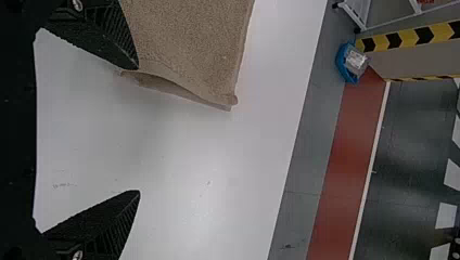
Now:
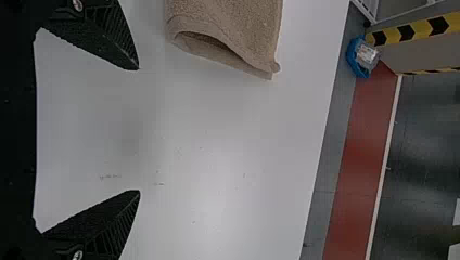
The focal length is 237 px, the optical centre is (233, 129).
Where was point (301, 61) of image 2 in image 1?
[270, 72]
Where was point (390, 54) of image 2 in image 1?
[378, 61]
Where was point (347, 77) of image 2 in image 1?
[336, 81]
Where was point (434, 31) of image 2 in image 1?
[420, 41]
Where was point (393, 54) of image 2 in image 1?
[381, 61]
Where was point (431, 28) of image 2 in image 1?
[417, 37]
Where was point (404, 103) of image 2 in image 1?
[391, 108]
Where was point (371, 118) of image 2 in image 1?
[359, 123]
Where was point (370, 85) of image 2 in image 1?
[359, 90]
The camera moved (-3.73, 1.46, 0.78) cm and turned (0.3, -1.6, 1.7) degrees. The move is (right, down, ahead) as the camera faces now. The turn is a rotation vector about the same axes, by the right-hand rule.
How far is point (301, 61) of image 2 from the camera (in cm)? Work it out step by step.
In image 1: (270, 72)
Lens distortion: small
With the camera's turn undone = (270, 72) rotated by (-0.3, 1.6, -1.7) degrees = (275, 72)
Disparity in x = 275 − 301 = -26 px
Pixels from centre = 275 − 233 = 42 px
Depth = (focal length × move right − pixels from centre × move ahead) ÷ disparity = (237 × (-3.73) − 42 × 0.78) ÷ (-26) = (-884.01 − 32.76) ÷ (-26) = -916.77 ÷ (-26) = 35.3 cm
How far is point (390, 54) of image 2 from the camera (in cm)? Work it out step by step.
In image 1: (378, 61)
Lens distortion: small
With the camera's turn undone = (378, 61) rotated by (-0.3, 1.6, -1.7) degrees = (385, 57)
Disparity in x = 385 − 390 = -5 px, too small to triangulate
Depth ≈ 214.8 cm
